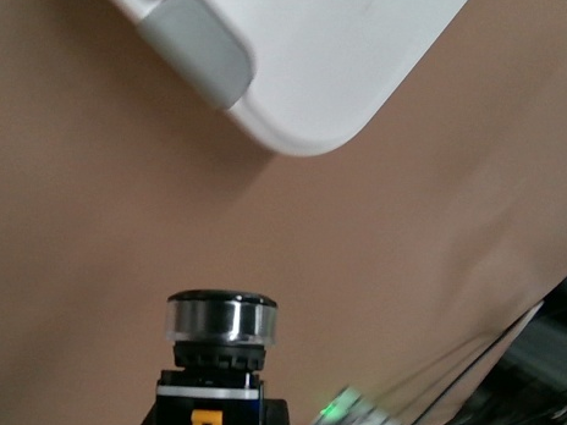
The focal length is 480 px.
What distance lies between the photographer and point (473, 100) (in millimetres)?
587

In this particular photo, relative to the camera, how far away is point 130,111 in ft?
1.302

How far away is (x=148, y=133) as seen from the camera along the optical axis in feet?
1.342

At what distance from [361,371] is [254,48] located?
0.482m

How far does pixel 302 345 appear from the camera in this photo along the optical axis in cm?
56.2

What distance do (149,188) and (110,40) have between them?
125mm

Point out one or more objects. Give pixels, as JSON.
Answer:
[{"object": "clear collar", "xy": [221, 315]}]

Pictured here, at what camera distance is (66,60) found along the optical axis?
364 mm

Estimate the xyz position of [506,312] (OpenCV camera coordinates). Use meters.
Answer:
(0.347, 0.156, 0.754)

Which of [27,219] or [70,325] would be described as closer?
[27,219]

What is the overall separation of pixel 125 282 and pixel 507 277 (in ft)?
1.859

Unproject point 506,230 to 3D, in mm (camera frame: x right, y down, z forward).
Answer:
(314, 26, 692)

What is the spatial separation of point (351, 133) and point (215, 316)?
22.5cm

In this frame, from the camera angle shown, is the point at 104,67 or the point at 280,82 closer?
the point at 280,82

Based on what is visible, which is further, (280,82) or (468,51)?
(468,51)

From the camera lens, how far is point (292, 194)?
1.638ft

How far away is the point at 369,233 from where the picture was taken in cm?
56.6

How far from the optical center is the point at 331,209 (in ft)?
1.735
